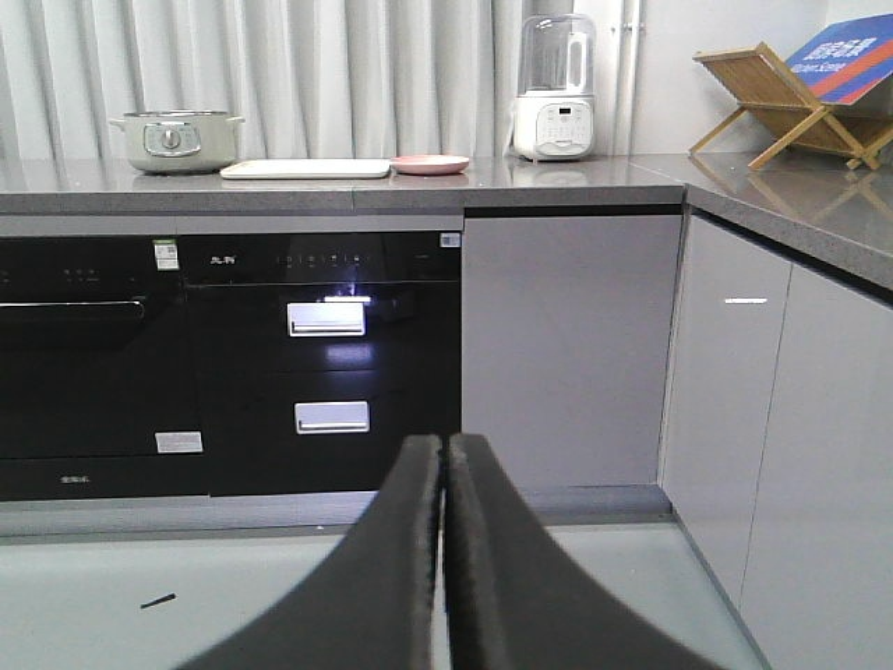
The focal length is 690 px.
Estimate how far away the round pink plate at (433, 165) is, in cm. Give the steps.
Physical size ≈ 18.2 cm
Opposite edges: (391, 165), (468, 165)
Size in pixels = 468 − 391 = 77 px
Depth = focal length × physical size / size in pixels = 690 × 18.2 / 77 = 163.1 cm
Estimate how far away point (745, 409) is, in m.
1.18
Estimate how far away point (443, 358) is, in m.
1.48
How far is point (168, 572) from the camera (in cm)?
152.5
